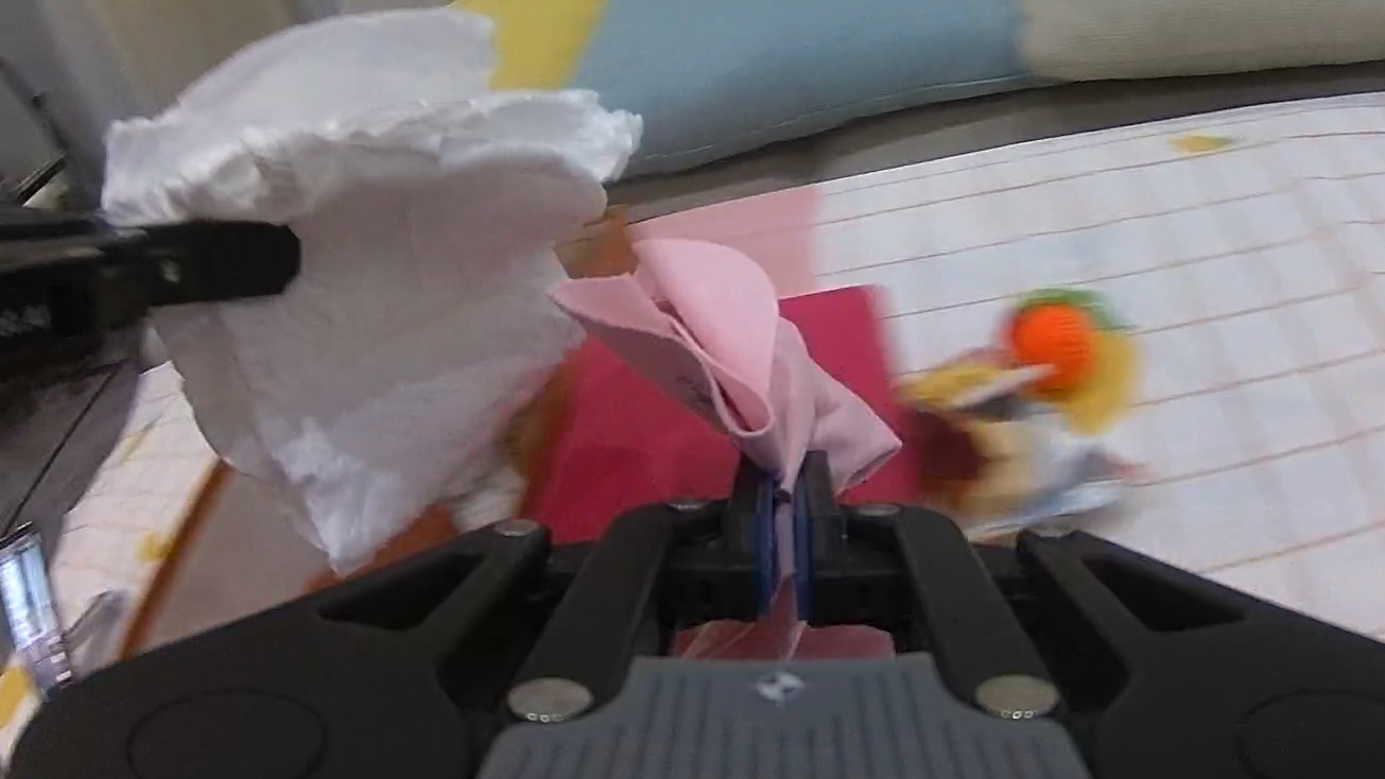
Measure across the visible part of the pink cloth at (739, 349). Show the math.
Real size ≈ 2.3 cm
Edge pixels: (692, 410), (776, 304)
Size in pixels = √((776 − 692)² + (410 − 304)²) = 135 px
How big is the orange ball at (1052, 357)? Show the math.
Real size ≈ 4.4 cm
Edge pixels: (1052, 301), (1052, 393)
Size in pixels = 393 − 301 = 92 px
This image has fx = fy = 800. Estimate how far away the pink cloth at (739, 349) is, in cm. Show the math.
Depth = focal length × real size / size in pixels = 800 × 2.3 / 135 = 13.6 cm
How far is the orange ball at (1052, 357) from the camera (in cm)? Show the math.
Depth = focal length × real size / size in pixels = 800 × 4.4 / 92 = 38.3 cm
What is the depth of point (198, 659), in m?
0.050
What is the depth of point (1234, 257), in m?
0.403
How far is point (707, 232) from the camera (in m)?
0.581
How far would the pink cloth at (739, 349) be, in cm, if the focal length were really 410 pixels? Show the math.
Depth = focal length × real size / size in pixels = 410 × 2.3 / 135 = 7.0 cm
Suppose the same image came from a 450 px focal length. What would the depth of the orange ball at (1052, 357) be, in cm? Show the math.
Depth = focal length × real size / size in pixels = 450 × 4.4 / 92 = 21.5 cm
